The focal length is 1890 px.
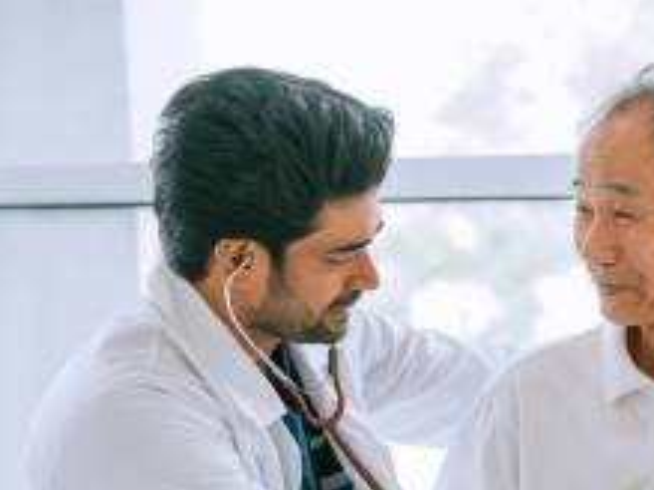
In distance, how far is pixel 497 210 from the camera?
2.71 metres

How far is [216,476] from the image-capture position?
191 cm

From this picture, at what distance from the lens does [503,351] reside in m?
2.59

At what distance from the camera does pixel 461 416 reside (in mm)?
2429

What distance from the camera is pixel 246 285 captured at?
81.6 inches

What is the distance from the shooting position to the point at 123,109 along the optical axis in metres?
2.90

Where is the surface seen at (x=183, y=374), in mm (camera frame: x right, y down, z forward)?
(-152, 138, 2012)

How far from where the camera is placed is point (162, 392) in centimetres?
196

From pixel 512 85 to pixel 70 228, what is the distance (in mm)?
708

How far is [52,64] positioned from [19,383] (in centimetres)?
49

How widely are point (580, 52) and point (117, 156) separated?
28.3 inches

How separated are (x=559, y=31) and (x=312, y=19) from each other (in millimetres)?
373

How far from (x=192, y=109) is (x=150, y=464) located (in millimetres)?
396

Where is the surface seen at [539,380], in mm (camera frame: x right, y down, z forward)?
(245, 157, 2168)

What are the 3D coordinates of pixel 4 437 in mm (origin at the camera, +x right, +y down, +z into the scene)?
(-499, 299, 2950)

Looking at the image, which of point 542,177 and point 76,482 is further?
point 542,177

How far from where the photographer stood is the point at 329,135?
2.03 metres

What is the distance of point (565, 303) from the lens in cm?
269

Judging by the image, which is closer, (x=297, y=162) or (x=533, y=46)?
(x=297, y=162)

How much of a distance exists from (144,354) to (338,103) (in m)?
0.34

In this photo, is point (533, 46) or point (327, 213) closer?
point (327, 213)
